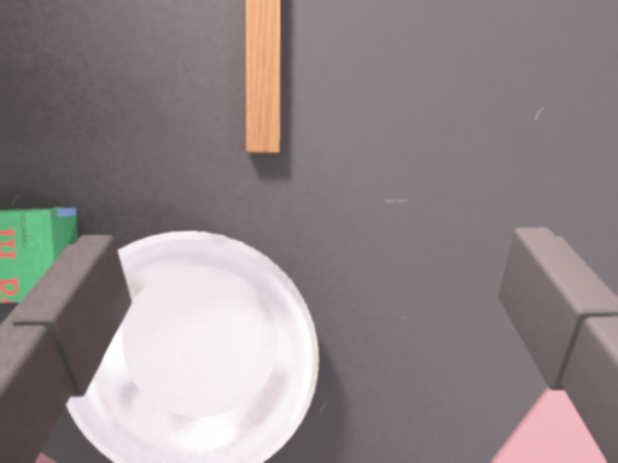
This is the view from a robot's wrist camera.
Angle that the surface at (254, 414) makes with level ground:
37 deg
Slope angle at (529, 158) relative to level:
0 deg
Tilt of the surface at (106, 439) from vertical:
8 deg
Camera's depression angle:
85 deg
